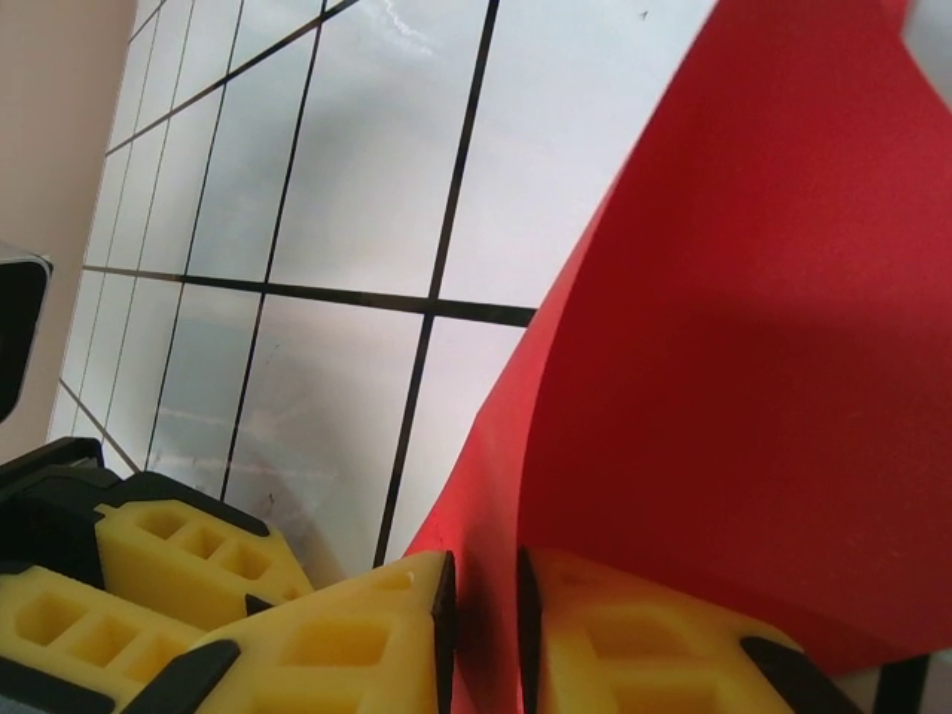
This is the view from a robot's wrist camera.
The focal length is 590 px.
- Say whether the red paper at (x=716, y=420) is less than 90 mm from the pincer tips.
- Yes
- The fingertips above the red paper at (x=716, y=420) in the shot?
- No
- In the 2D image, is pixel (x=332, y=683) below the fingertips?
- Yes
